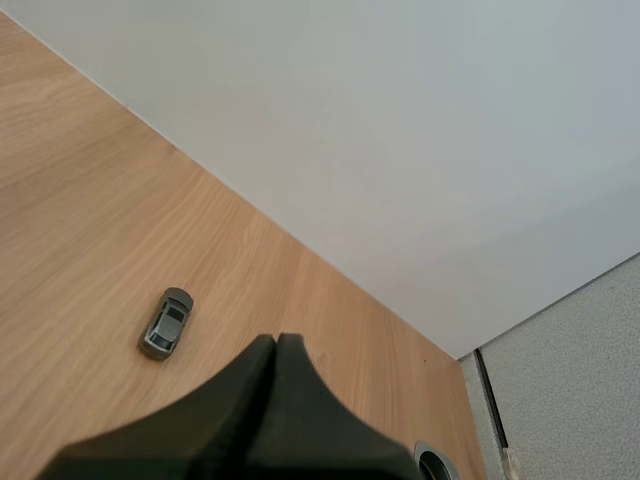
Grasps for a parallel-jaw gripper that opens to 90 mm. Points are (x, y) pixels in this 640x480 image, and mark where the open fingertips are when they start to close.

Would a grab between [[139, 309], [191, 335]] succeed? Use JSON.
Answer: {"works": true}

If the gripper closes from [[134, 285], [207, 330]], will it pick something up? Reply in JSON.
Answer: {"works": true}

